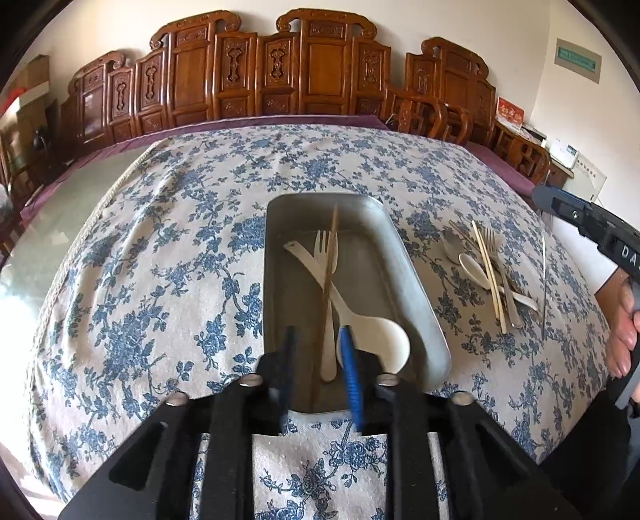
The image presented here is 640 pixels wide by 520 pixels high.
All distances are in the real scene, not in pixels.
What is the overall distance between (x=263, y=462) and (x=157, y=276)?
21.5 centimetres

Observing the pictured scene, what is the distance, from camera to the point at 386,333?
19.0 cm

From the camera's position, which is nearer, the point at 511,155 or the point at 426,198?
the point at 426,198

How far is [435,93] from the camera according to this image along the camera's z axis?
1.04m

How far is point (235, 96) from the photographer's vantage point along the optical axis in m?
0.96

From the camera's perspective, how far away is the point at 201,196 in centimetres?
33.1

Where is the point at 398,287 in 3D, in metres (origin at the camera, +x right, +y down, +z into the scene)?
(0.074, 0.014, 0.223)

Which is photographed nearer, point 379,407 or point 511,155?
point 379,407

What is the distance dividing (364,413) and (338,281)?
0.18m

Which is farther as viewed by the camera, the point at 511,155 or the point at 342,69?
the point at 511,155

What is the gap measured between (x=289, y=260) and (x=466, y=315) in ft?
0.66

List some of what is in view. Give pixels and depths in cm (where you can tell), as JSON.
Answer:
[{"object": "brown chopstick", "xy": [329, 275], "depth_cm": 23.7}, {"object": "white spoon", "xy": [376, 336]}, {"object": "white fork", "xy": [319, 255], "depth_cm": 25.9}, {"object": "grey metal tray", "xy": [404, 256], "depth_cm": 20.5}]

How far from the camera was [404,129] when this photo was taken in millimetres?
926

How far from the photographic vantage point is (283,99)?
101.5cm

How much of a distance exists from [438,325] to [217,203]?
313mm

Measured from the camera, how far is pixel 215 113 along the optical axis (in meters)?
0.99

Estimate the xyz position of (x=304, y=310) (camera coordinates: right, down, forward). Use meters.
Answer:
(-0.014, 0.035, 0.221)

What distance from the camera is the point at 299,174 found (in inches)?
15.38
